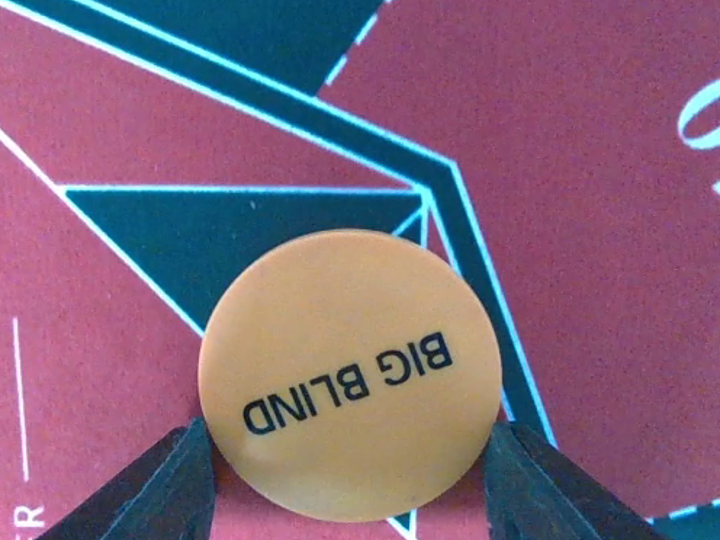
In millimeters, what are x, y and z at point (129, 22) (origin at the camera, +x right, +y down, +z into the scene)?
(-36, -38, 85)

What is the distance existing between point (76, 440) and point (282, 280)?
1.86 inches

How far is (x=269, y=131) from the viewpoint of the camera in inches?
3.47

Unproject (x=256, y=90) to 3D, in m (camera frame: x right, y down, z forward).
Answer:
(-0.016, -0.028, 0.087)

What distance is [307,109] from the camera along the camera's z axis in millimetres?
88

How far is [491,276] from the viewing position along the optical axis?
0.09 meters

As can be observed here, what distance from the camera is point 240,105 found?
0.286 feet

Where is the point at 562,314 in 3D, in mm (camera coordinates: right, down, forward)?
(33, 7, 94)

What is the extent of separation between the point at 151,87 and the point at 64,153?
0.058 ft

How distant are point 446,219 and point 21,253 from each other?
70 mm

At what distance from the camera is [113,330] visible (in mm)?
93

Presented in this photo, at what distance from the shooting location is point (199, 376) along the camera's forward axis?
8.8cm

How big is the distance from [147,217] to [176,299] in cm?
1.4

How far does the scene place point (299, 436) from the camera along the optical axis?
0.09 meters

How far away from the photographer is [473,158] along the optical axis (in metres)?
0.09

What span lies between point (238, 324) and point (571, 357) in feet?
0.18

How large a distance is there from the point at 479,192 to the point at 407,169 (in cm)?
1.2

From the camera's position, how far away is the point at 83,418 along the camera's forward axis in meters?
0.10
